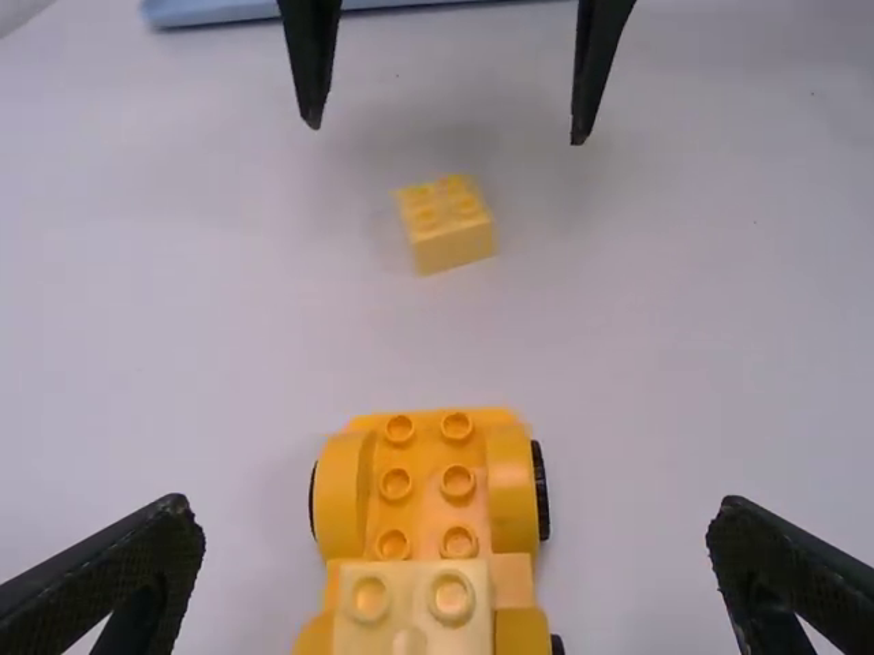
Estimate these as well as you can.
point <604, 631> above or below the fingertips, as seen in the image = below
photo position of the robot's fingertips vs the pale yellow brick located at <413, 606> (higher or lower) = higher
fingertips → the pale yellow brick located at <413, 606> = 0.026 meters
